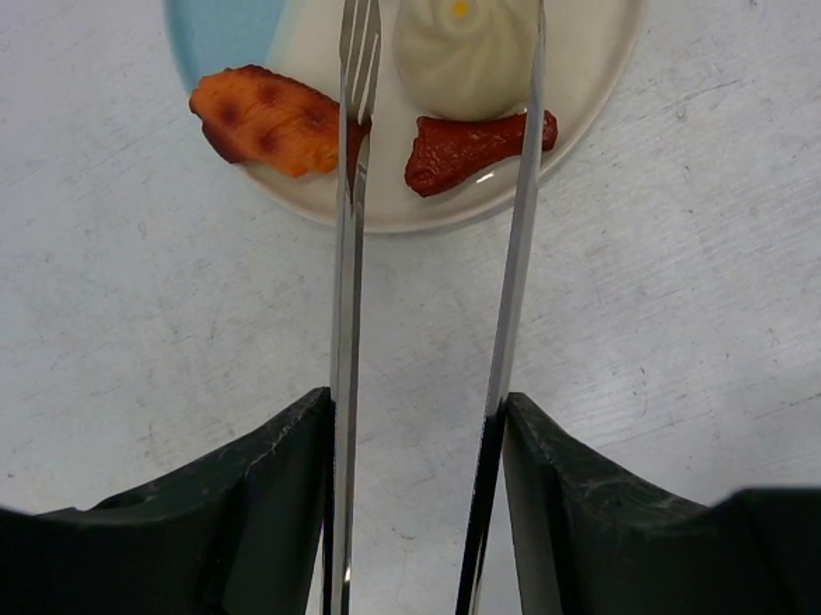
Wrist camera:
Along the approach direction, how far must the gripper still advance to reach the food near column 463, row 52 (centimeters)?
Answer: 12.2 centimeters
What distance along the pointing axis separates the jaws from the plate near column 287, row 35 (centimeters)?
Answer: 17.7 centimeters
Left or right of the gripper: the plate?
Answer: left
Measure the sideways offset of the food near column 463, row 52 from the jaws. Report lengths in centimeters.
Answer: right by 1.3 centimeters
